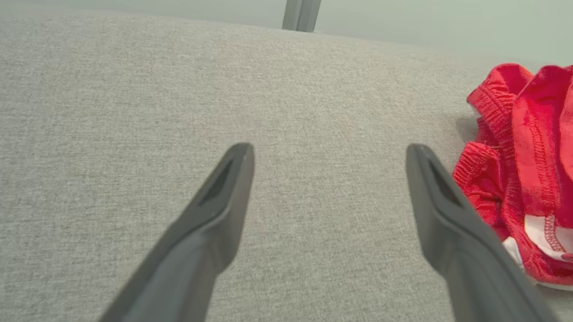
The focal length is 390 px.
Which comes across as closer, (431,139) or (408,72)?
(431,139)

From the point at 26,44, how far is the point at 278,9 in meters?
0.515

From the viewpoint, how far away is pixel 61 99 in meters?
0.261

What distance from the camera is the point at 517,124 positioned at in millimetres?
243

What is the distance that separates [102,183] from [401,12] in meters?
0.771

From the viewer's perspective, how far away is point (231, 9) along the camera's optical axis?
2.353 ft

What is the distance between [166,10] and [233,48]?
39.3 cm

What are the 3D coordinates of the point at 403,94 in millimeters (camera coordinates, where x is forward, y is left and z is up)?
(355, -112, 64)

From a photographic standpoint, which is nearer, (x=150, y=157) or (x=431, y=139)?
(x=150, y=157)

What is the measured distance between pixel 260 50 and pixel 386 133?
158 millimetres

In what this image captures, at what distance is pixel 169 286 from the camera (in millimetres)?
71

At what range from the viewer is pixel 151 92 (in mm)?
285

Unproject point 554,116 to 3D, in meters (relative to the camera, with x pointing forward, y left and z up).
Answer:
(0.244, -0.182, 0.030)

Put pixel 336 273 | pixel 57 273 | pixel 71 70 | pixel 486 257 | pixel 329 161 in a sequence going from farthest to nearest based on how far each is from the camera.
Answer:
pixel 71 70
pixel 329 161
pixel 336 273
pixel 57 273
pixel 486 257

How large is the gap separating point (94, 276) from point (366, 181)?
0.161 m

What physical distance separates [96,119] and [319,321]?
0.183m

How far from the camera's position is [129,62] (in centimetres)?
31.1

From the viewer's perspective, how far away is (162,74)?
306mm

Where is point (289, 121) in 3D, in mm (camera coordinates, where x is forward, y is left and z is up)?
(285, -3, 30)

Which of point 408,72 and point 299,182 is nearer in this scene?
point 299,182

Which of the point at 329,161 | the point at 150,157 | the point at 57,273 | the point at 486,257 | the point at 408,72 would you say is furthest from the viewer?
the point at 408,72

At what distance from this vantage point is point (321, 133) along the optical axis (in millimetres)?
282

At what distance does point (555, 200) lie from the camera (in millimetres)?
216
